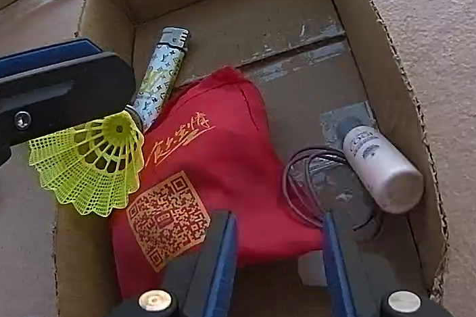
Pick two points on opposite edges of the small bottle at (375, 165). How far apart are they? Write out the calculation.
Actual size: about 2.1 cm
Edges: (360, 179), (395, 148)
Size in the image = sqrt((395 - 360)^2 + (179 - 148)^2) = 47 px
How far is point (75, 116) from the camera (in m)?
0.103
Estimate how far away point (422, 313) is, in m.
0.073
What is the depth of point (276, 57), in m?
0.266
